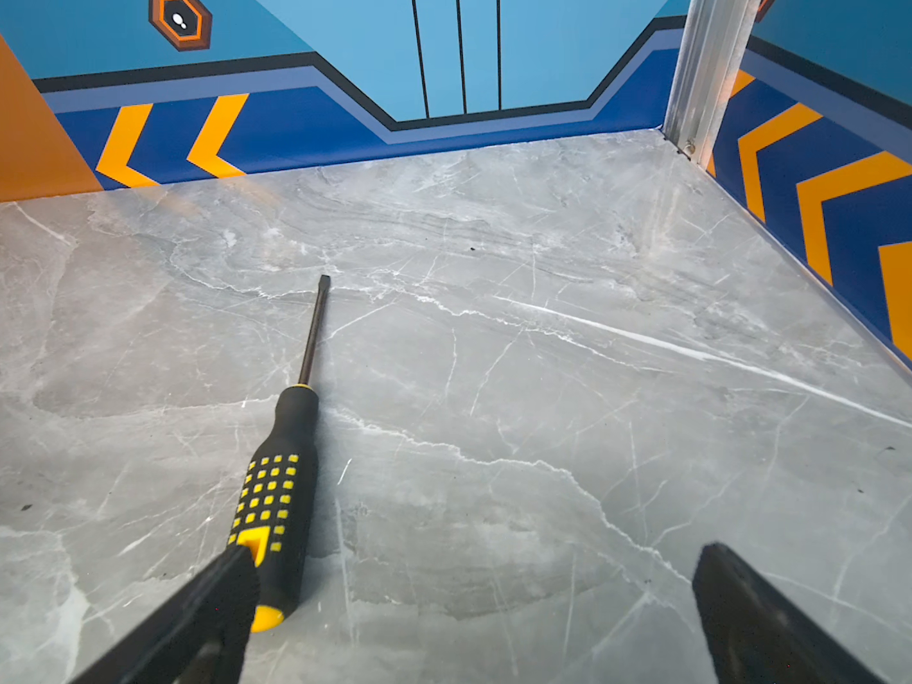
measured fingertip distance to the screwdriver:
11 cm
